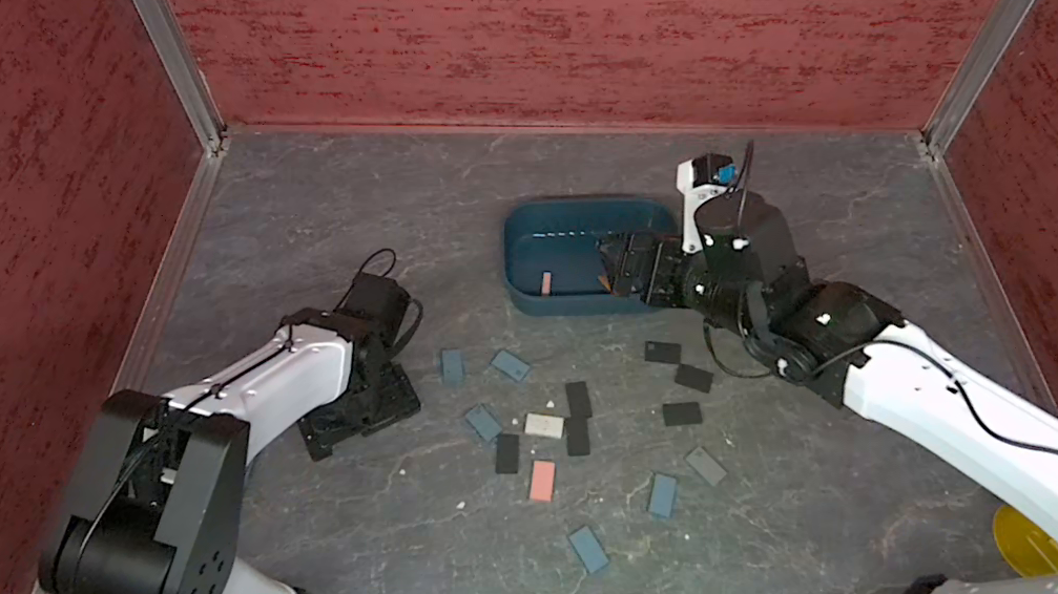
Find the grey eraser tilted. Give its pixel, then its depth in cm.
(698, 459), 89.1 cm
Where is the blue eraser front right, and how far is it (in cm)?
(664, 489), 86.6 cm
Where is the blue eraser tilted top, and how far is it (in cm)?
(509, 363), 96.9 cm
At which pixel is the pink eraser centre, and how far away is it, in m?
(543, 472), 0.881 m
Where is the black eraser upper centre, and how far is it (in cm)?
(577, 393), 94.8 cm
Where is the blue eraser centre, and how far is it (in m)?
(483, 424), 0.917 m
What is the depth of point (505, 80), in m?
1.182
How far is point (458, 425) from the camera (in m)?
0.925
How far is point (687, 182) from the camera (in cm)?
71.3
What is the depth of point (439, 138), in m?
1.227
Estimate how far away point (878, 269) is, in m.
1.076
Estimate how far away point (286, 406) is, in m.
0.567
